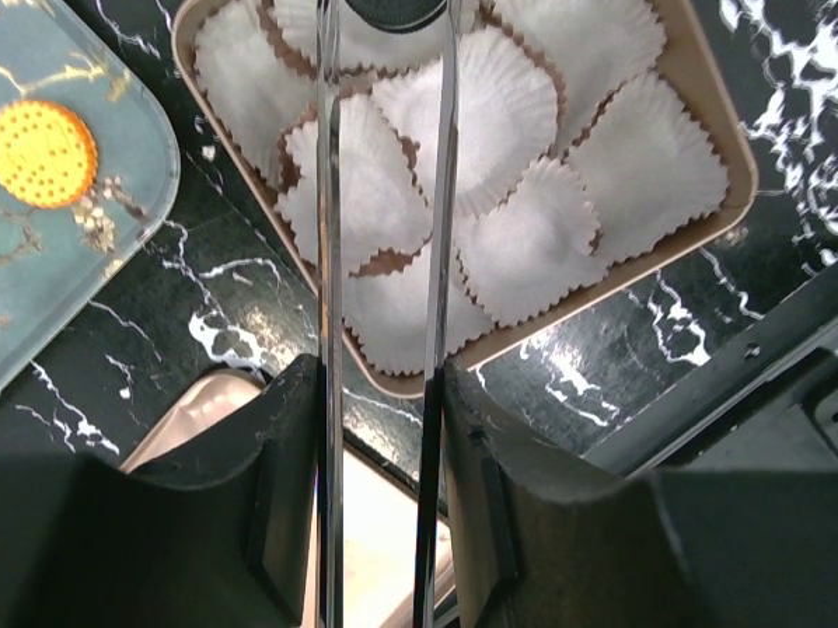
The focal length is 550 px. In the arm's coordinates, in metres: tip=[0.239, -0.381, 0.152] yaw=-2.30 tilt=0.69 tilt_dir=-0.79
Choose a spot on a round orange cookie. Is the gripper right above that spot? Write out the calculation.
Round orange cookie: pixel (39, 145)
Where the gripper would land: (376, 296)
Offset right in the picture ≈ -0.155 m
Offset up in the picture ≈ 0.068 m
Picture right, in the arm's axes = (cos(yaw), sin(yaw)) = (cos(-2.30), sin(-2.30)) = (-0.666, -0.746)
Picture up, in the arm's axes = (-sin(yaw), cos(yaw)) = (0.746, -0.666)
Move = offset right · picture right + offset up · picture up = -0.155 · (-0.666, -0.746) + 0.068 · (0.746, -0.666) = (0.154, 0.070) m
New position = tip + move = (0.239, -0.381) + (0.154, 0.070) = (0.393, -0.311) m
Distance to move = √(0.154² + 0.070²) = 0.169 m
Lined up (within 0.02 m)? 0.169 ≥ 0.02, so no
